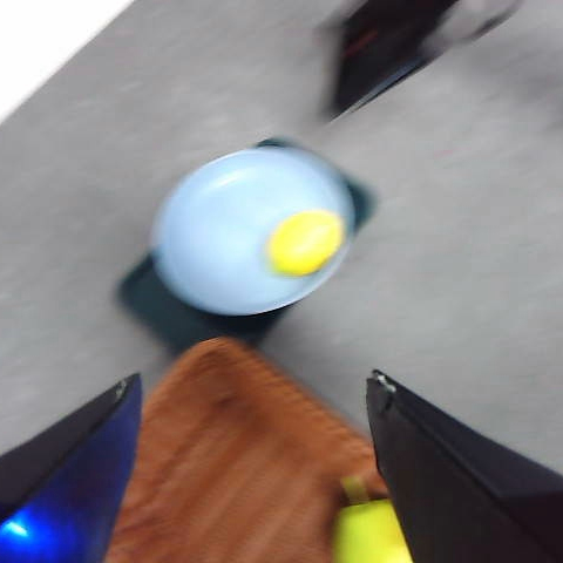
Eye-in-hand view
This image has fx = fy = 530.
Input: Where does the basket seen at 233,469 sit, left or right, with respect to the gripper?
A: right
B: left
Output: B
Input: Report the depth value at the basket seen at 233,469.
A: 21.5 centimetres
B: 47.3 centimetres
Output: B
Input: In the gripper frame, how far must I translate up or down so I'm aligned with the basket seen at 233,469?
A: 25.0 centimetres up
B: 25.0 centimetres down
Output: B
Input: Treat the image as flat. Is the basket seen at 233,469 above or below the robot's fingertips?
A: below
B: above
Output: A
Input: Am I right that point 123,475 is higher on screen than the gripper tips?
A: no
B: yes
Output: A
